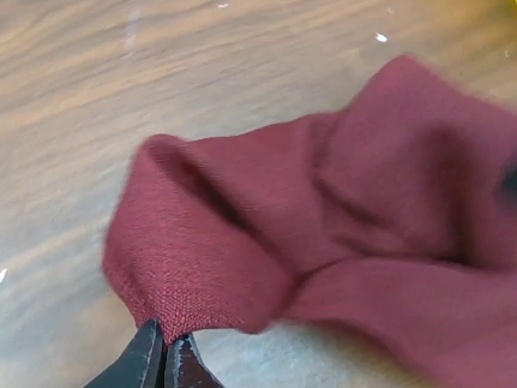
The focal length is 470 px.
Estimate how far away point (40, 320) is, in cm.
24.6
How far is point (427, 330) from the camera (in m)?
0.232
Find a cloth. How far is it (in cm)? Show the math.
Position in the image: (362, 219)
Endpoints: (339, 326), (402, 58)
Size in the image = √((402 − 339)² + (326 − 58)²) = 275 px
Actual size ≈ 13.9 cm
Depth = focal length × actual size / size in the image = 470 × 13.9 / 275 = 23.8 cm
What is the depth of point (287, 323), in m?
0.268
